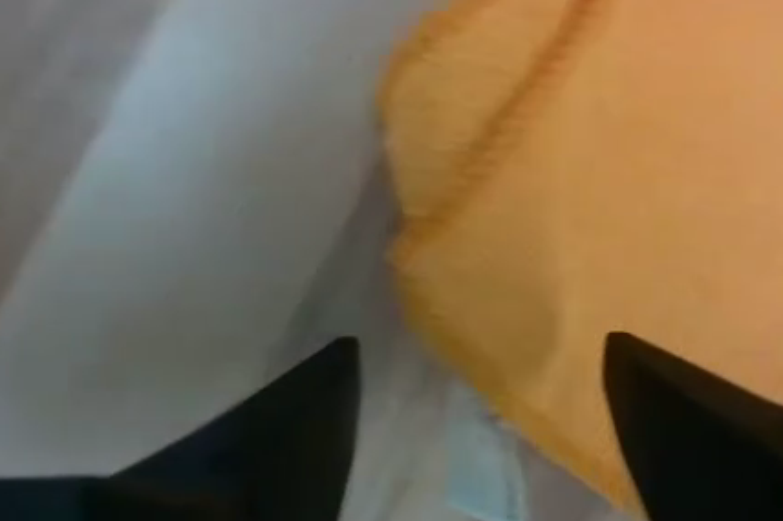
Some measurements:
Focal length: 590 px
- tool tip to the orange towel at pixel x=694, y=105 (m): 0.072
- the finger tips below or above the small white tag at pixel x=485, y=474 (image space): above
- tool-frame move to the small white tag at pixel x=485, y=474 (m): right: 0.003 / down: 0.032 / forward: 0.008
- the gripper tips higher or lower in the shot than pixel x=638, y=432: higher
